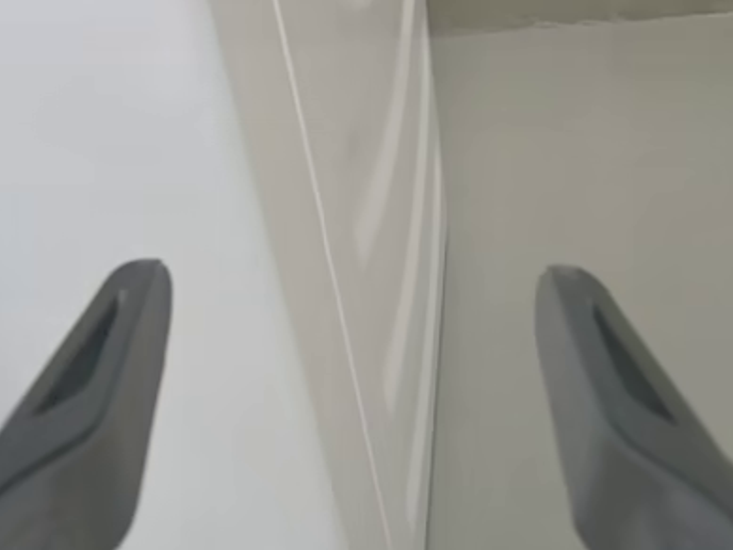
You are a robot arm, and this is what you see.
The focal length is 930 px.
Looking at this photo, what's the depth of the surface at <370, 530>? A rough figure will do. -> 14in
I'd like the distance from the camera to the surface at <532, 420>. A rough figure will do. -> 24in
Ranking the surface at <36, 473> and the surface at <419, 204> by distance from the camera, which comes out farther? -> the surface at <419, 204>
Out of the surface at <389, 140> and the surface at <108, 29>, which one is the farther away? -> the surface at <389, 140>
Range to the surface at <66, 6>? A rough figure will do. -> 7in
